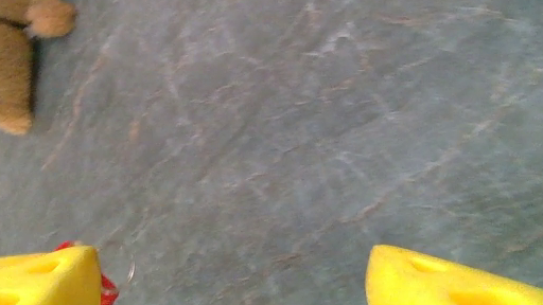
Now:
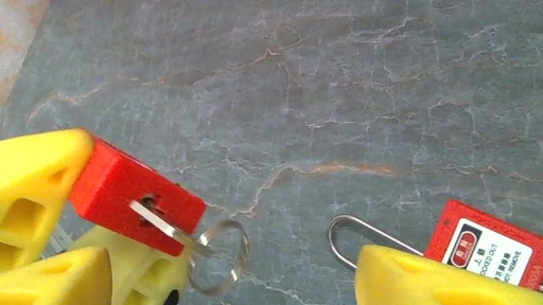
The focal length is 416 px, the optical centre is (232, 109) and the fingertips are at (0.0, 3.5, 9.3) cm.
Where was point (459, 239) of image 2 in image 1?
out of view
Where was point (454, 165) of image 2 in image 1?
[214, 296]
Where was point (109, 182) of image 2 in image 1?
out of view
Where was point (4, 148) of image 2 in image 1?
out of view
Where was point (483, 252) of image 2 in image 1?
out of view
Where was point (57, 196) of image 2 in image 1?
out of view
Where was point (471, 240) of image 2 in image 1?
out of view
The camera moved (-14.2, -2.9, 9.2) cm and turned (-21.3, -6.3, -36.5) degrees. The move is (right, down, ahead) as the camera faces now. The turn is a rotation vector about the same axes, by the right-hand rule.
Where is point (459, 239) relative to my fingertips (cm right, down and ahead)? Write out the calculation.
Same point in image 1: out of view, so can't triangulate
Depth by eye ≈ 19.5 cm
Right of the camera ≈ 10.8 cm
Down from the camera ≈ 6.2 cm
Offset = (right, down, depth) − fingertips = (10.8, 6.2, 19.5) − (0.0, 3.5, 9.3) = (10.8, 2.7, 10.2) cm
Between the fingers? no
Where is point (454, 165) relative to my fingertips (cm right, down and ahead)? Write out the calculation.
Same point in image 1: (214, 296)
Lens distortion: small
With the camera's turn undone = (214, 296) rotated by (21.3, 6.3, 36.5) degrees = (204, 110)
Parallax in x = 204 − 454 = -250 px
Pixels from centre = 204 − 232 = -28 px
Depth = (focal length × move right − pixels from centre × move ahead) ÷ parallax = (416 × (-14.2) − (-28) × 9.2) ÷ (-250) = (-5907.2 − (-257.6)) ÷ (-250) = -5649.6 ÷ (-250) = 22.6 cm
Right of the camera ≈ 12.2 cm
Down from the camera ≈ 3.1 cm
Offset = (right, down, depth) − fingertips = (12.2, 3.1, 22.6) − (0.0, 3.5, 9.3) = (12.2, -0.4, 13.3) cm
Between the fingers? no
